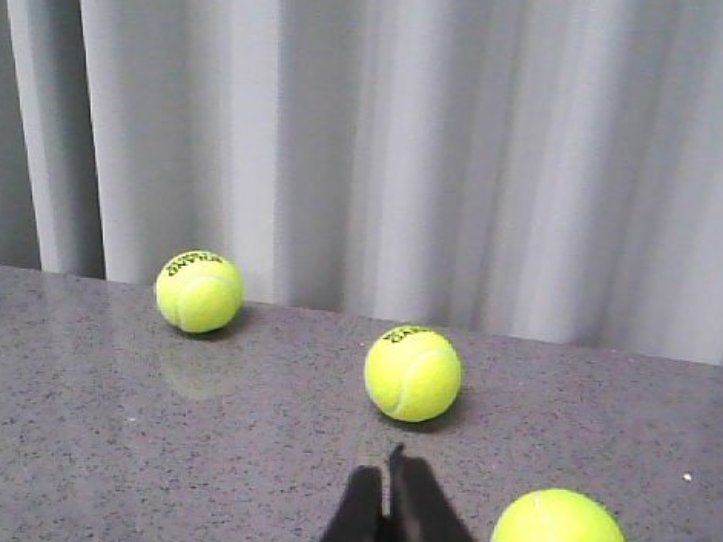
the Wilson tennis ball at [200, 284] real width:
6.8 centimetres
the Wilson tennis ball at [200, 284] z-depth:
59.1 centimetres
